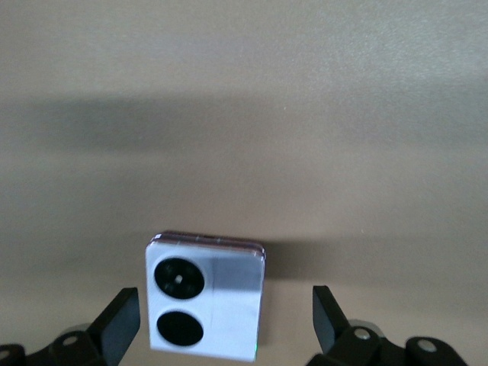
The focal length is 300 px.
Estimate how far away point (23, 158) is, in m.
0.189
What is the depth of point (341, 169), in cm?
17.0
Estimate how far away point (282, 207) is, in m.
0.181
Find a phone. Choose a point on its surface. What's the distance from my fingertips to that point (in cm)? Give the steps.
Where the fingertips would meet: at (226, 291), depth ≈ 16.4 cm
Phone: at (206, 278), depth ≈ 17.9 cm
Ahead = object depth − fingertip depth = 17.9 − 16.4 = 1.5 cm
Right of the fingertips ≈ -1.3 cm
Down from the fingertips ≈ -0.2 cm
Total distance = √(ahead² + right² + down²) = √(1.5² + (-1.3)² + (-0.2)²) = 2.0 cm
